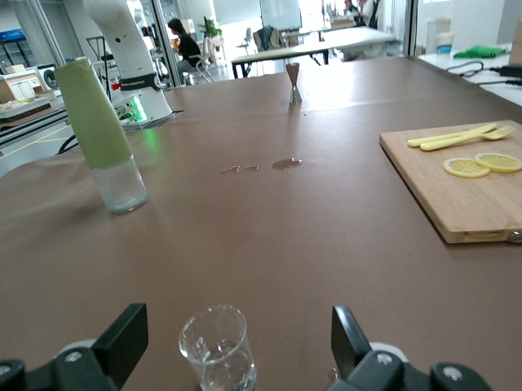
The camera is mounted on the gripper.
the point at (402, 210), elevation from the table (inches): 0
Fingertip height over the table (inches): 5
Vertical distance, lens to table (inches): 10
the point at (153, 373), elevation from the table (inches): 0
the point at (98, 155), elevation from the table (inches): 4
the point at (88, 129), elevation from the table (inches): 6
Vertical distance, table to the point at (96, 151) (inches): 4
